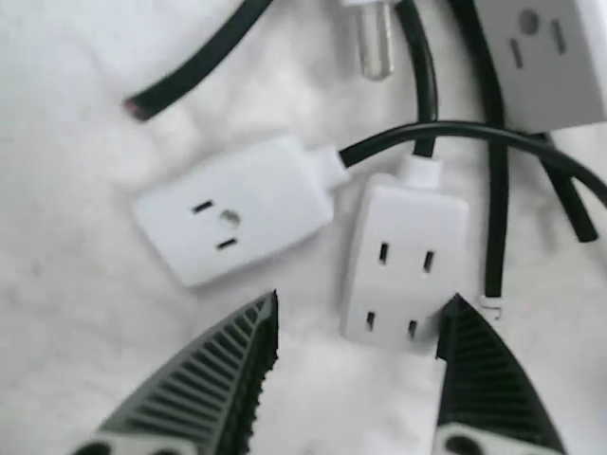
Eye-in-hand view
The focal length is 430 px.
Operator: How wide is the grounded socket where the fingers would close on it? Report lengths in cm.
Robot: about 3.2cm
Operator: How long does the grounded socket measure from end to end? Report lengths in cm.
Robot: about 5.9cm
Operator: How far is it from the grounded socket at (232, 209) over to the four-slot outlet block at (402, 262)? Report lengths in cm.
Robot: about 5.1cm
